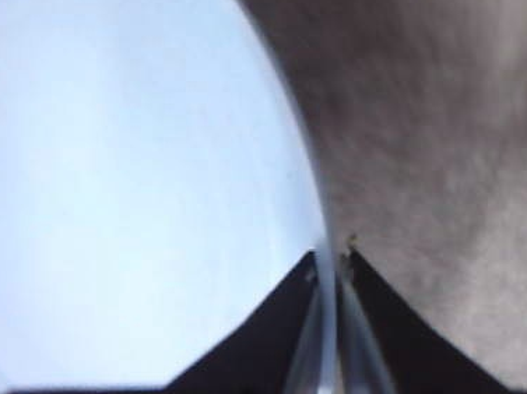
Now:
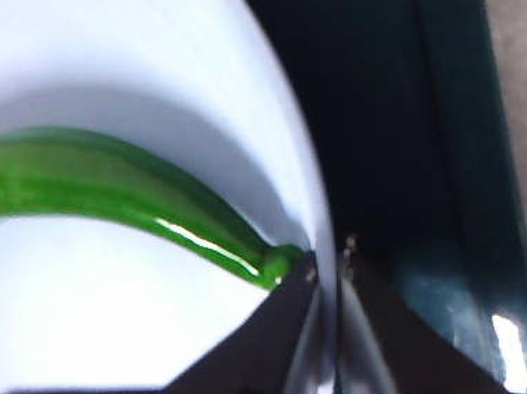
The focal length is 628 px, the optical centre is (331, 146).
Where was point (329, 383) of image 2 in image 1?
moved
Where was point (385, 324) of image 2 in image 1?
on the gripper
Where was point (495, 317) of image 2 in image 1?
out of view
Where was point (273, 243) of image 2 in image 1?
out of view
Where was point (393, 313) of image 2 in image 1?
on the gripper
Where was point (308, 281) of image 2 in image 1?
on the gripper
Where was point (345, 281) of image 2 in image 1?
on the gripper
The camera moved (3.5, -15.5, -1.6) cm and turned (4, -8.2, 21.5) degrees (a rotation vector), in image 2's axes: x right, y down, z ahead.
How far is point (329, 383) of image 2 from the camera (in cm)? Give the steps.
Match in image 1: it moved, so can't triangulate
Depth by eye ≈ 12.2 cm
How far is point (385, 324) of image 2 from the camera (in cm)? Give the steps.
Match in image 1: it moves with the camera, so can't triangulate
Depth by eye ≈ 9.7 cm
